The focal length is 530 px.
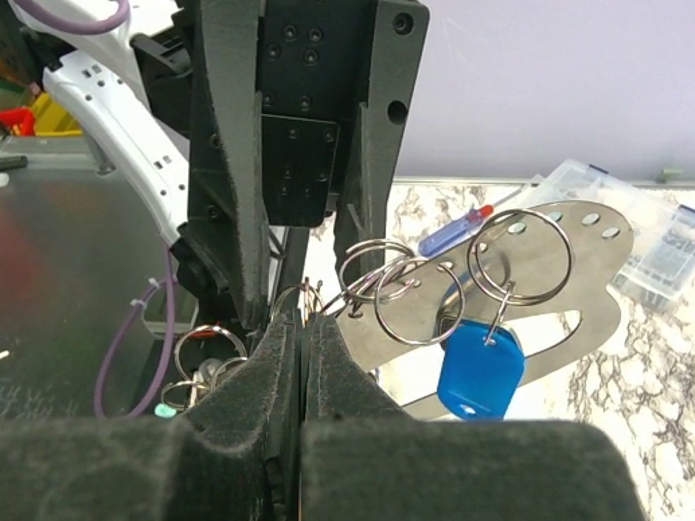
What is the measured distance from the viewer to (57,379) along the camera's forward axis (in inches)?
22.23

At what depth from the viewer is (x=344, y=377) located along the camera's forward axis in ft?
0.308

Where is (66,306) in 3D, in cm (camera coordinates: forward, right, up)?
(63.2, -34.4, -5.7)

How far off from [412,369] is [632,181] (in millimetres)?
469

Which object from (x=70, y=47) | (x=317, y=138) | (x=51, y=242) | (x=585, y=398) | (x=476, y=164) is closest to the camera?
(x=317, y=138)

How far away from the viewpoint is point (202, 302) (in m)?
0.584

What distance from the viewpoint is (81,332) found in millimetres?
606

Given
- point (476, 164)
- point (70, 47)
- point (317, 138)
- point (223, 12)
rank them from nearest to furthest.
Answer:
point (223, 12), point (317, 138), point (70, 47), point (476, 164)

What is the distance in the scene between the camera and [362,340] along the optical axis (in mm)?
158

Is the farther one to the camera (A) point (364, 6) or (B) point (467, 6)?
(B) point (467, 6)

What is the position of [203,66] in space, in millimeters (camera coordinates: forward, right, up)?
(179, -50, 67)

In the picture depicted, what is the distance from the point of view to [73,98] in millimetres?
467

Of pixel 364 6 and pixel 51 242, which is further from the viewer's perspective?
pixel 51 242

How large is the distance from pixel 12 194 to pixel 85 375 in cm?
38.0

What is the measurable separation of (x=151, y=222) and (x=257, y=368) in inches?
26.75

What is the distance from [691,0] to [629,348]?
404 millimetres

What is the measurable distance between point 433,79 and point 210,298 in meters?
0.405

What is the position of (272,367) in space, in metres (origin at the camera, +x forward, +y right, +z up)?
(0.100, -0.014, -0.020)

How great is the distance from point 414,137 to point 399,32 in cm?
57.8

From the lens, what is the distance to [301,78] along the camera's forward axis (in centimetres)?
20.6

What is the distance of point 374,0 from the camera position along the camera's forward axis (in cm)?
19.5

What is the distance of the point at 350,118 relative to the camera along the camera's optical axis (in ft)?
0.716

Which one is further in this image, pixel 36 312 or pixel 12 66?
pixel 36 312
